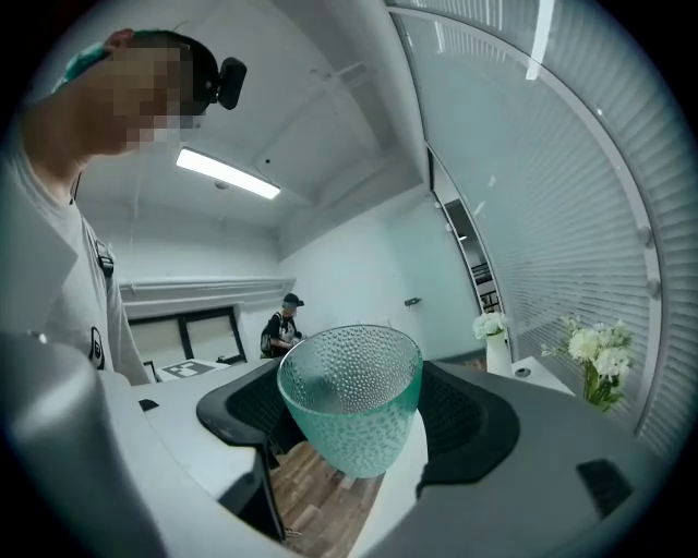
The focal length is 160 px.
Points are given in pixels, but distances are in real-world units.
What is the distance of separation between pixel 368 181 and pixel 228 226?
8.389 feet

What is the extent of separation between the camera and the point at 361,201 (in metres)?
2.437

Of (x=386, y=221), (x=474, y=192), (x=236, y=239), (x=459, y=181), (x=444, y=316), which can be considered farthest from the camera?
(x=236, y=239)

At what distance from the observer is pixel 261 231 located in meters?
3.107

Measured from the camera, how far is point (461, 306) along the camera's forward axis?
1.855 meters

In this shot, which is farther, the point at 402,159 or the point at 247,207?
the point at 247,207

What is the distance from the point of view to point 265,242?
124.06 inches

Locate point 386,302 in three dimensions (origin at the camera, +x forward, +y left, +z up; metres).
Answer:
(2.322, -0.523, -0.318)

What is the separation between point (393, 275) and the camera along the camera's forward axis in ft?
7.409

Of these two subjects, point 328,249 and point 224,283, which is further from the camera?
point 328,249

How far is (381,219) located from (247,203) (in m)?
2.244

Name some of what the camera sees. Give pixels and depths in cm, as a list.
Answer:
- cup [351, 399]: 9.9 cm

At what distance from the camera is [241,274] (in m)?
2.551

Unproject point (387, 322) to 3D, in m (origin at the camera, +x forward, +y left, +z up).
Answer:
(2.321, -0.545, -0.608)

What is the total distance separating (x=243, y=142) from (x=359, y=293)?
8.550 ft

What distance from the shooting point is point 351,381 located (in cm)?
10.0

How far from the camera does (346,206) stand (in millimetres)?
2570

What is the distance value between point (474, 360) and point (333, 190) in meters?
3.444
